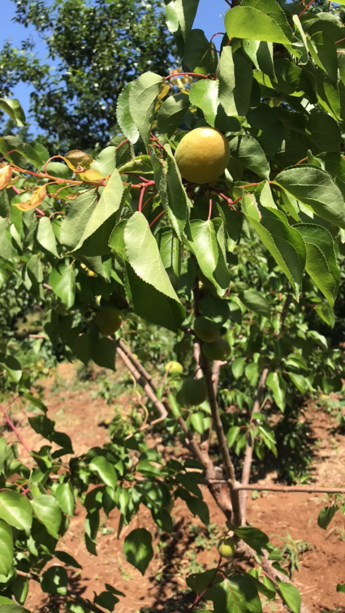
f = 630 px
[request] As seen in the photo, which lies farther from the camera: the thin branch at x=218, y=425 or the ripe yellow apricot at x=202, y=155?
A: the thin branch
B: the ripe yellow apricot
[reply] A
[request] Tell me if the ripe yellow apricot at x=202, y=155 is wider than 11 centimeters.
A: Yes
B: No
[reply] B
[request] Length of the green leaf at x=148, y=276?
A: 8.5 centimeters
B: 5.0 centimeters
[reply] A
